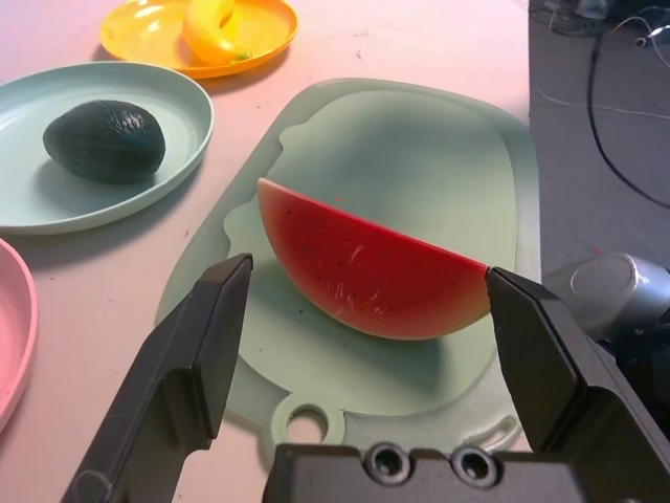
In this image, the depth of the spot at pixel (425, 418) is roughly 7.3 inches.
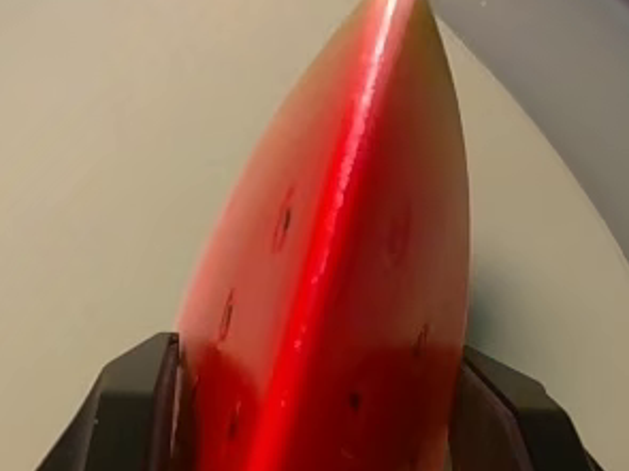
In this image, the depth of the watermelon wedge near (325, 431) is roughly 3.5 inches.
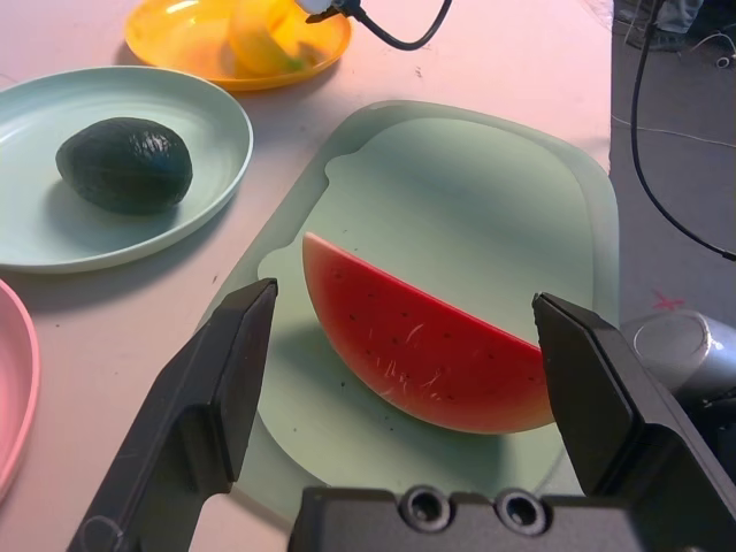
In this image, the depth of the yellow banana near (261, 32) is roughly 14.8 inches.
